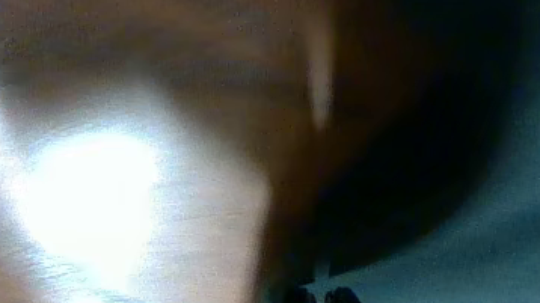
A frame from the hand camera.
> Determine whether the spot at pixel (308, 287) is positioned farther from the camera than the spot at pixel (418, 8). Write 1 for yes and 0 for no.
1
> How much more depth does the spot at pixel (501, 228) have than the spot at pixel (386, 65)?
Approximately 0.036 m.
> How far away from the viewer does the spot at pixel (36, 77) sit?
Approximately 0.075 m.
